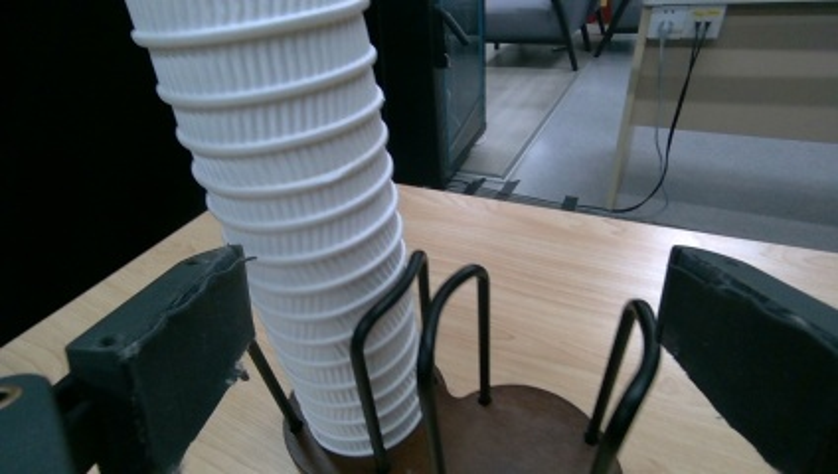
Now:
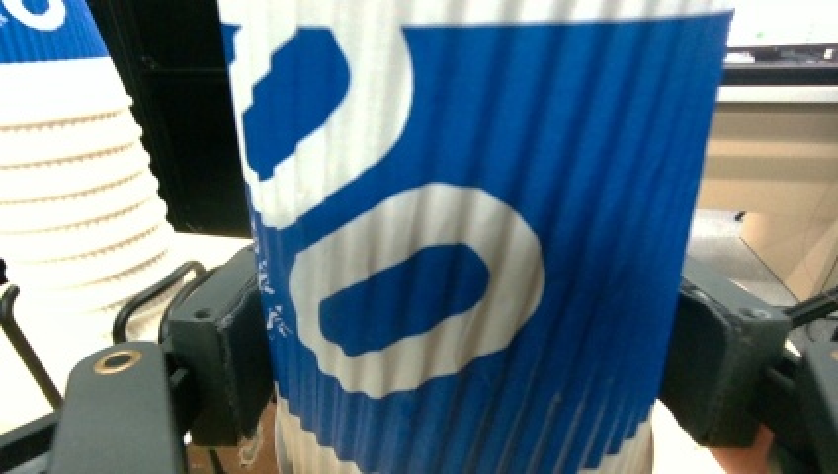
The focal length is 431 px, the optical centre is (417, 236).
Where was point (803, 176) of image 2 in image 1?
out of view
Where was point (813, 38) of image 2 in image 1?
out of view
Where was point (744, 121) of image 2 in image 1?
out of view
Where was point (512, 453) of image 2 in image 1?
out of view
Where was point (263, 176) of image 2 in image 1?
moved
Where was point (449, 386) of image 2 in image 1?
out of view
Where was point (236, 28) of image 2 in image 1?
out of view
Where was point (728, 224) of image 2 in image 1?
out of view
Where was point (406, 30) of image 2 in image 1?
out of view
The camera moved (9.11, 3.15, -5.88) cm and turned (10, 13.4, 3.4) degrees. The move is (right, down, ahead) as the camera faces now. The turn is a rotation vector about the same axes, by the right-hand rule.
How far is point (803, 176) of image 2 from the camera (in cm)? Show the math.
Match in image 1: out of view, so can't triangulate
Depth by eye: about 132.5 cm
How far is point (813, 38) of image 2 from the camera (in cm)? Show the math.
Match in image 1: out of view, so can't triangulate
Depth by eye: about 143.0 cm
